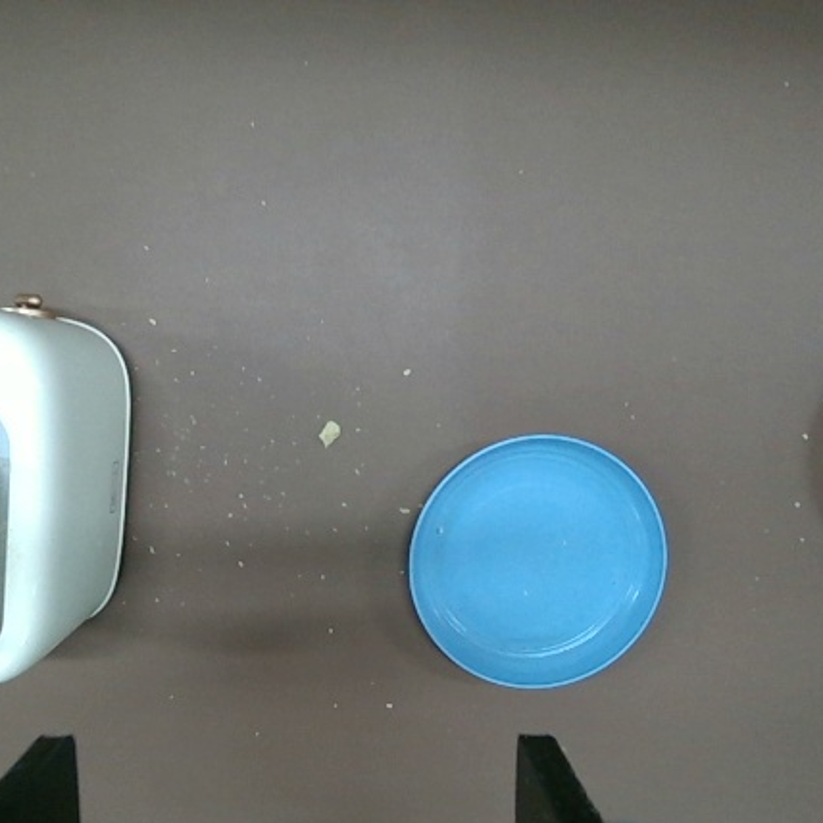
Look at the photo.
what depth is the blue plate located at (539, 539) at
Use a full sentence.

Judging by eye, the blue plate located at (539, 539) is 22.9 inches from the camera.

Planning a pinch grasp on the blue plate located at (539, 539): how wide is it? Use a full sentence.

For the blue plate located at (539, 539), the width is 7.7 inches.

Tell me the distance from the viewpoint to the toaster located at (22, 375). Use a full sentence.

From the lens, the toaster located at (22, 375) is about 16.0 inches away.

